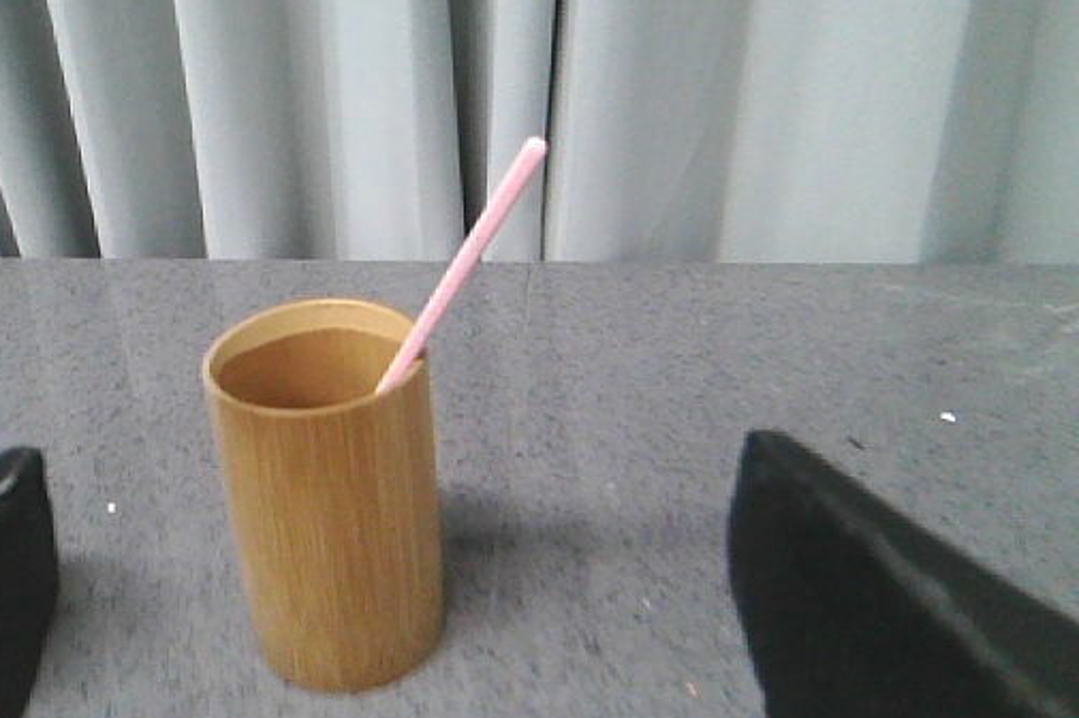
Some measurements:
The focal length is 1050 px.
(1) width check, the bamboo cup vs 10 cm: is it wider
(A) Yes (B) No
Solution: (B) No
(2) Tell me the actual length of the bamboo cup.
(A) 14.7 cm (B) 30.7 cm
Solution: (A) 14.7 cm
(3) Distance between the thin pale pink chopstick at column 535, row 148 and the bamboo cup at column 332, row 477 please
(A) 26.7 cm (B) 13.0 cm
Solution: (B) 13.0 cm
